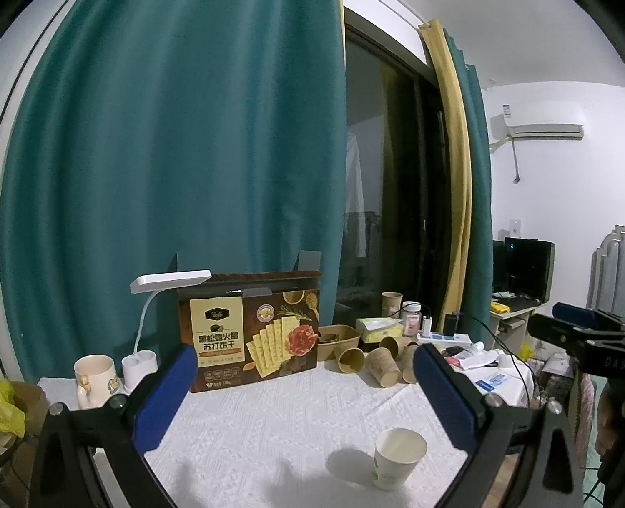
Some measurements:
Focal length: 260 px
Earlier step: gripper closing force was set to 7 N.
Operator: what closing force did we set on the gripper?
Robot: 7 N
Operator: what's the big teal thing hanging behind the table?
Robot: a curtain
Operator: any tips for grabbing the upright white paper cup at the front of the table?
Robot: Grip it gently around the sides so the thin paper wall doesn't crush.
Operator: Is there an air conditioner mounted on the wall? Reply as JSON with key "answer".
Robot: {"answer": "yes"}
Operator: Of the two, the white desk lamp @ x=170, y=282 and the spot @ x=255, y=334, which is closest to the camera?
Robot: the white desk lamp
